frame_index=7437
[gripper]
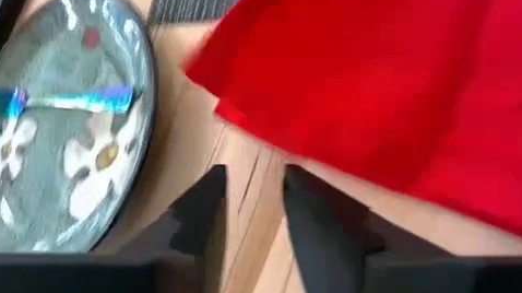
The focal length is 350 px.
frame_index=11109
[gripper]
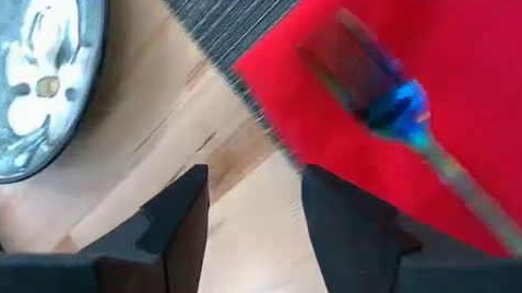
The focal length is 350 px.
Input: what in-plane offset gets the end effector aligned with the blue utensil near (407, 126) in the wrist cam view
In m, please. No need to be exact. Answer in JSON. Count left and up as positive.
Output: {"left_m": -0.06, "up_m": 0.00}
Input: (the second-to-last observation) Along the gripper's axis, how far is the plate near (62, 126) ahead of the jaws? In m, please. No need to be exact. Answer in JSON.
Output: {"result_m": 0.15}
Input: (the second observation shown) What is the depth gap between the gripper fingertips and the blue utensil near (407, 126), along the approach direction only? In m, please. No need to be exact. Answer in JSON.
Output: {"result_m": 0.03}
